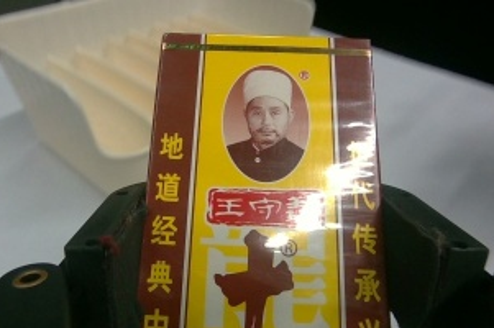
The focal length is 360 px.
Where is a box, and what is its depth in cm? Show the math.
Position in the image: (261, 286)
Opposite edges: (148, 214), (379, 214)
Size in pixels = 379 - 148 = 231 px
Physical size ~ 5.2 cm
Distance from the camera = focal length * physical size / size in pixels = 360 * 5.2 / 231 = 8.1 cm
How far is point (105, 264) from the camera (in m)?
0.063
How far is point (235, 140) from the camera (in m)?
0.085
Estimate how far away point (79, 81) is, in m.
0.252
